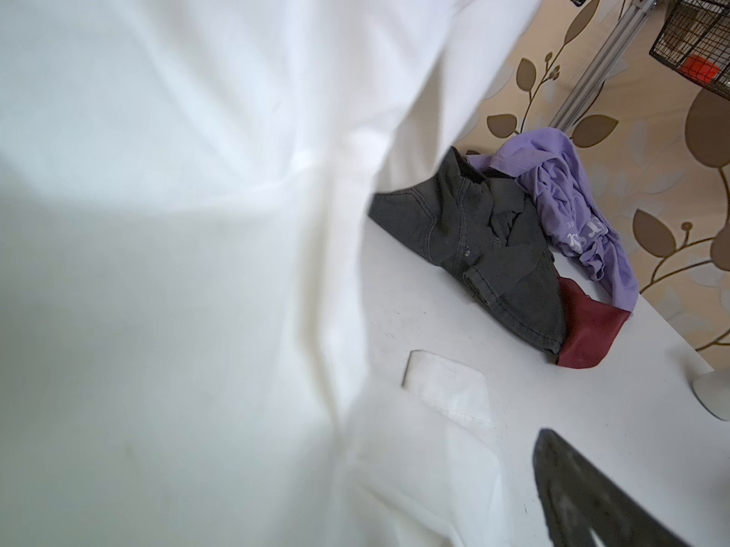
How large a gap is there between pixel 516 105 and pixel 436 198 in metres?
0.417

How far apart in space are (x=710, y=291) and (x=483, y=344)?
542 millimetres

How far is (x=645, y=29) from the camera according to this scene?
589 millimetres

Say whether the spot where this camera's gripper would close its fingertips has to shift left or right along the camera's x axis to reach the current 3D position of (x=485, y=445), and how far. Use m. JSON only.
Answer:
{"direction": "right", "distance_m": 0.115}

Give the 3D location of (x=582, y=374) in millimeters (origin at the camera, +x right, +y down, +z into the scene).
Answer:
(297, 129, 397)

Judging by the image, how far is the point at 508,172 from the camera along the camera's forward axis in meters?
0.544

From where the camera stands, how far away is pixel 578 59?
2.115 feet

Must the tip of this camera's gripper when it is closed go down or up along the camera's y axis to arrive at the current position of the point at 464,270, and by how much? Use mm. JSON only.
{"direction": "up", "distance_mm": 54}

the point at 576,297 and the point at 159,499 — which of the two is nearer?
the point at 159,499

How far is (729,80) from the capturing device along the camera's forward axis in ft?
1.470

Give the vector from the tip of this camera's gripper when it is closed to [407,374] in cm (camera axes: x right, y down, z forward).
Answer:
(4.1, 4.9, 22.9)

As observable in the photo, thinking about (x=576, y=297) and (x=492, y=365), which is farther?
(x=576, y=297)

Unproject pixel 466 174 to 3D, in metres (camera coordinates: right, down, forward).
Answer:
(0.184, -0.167, 0.539)

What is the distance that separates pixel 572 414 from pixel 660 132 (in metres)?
0.609

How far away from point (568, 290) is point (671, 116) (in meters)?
0.461

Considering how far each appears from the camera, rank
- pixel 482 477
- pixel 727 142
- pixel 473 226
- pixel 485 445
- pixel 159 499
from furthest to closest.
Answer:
1. pixel 727 142
2. pixel 473 226
3. pixel 485 445
4. pixel 482 477
5. pixel 159 499

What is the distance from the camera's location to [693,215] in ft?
1.817

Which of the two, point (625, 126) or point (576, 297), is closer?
point (576, 297)

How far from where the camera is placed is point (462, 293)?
0.427m

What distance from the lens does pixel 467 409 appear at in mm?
317

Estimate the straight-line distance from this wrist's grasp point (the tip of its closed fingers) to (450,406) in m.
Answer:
0.248

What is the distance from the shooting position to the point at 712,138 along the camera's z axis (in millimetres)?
522

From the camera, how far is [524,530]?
26.1cm

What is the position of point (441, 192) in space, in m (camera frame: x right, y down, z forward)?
(0.114, -0.112, 0.444)

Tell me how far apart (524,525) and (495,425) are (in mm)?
79

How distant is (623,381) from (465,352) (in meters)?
0.261

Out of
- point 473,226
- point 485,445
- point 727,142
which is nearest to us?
point 485,445
